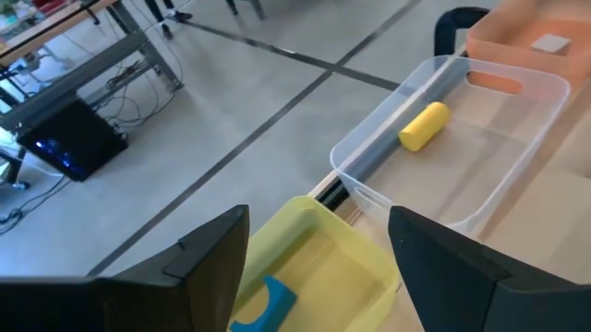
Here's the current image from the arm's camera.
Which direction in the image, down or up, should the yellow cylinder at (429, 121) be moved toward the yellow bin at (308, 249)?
Down
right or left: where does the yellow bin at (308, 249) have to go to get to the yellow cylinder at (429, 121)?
Right
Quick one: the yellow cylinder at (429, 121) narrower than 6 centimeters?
Yes
